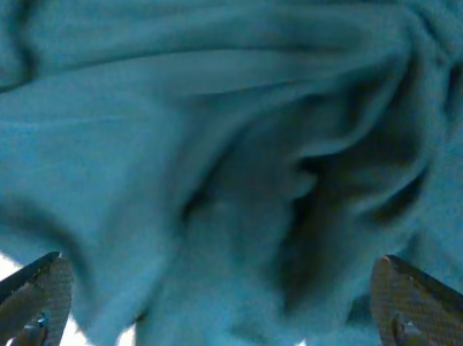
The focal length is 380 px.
What move do the gripper fingers need, in their own frame, to reach the dark fabric at (217, 110)? Use a full sentence. Your fingertips get to the dark fabric at (217, 110) if you move the hand 2 millimetres left, 10 millimetres up and 91 millimetres forward.
